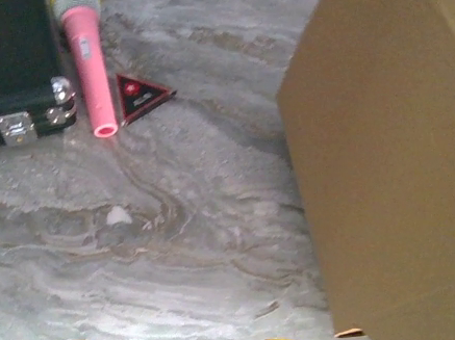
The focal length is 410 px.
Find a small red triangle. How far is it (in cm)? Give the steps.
Pixel: (141, 94)
Endpoints: (119, 99), (175, 91)
Apparent size = sqrt((175 - 119)^2 + (99 - 91)^2) = 57 px
Real size ≈ 5.6 cm
Distance = focal length * real size / apparent size = 410 * 5.6 / 57 = 40.3 cm
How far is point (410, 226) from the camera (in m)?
0.219
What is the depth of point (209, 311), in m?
0.330
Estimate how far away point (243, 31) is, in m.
0.463
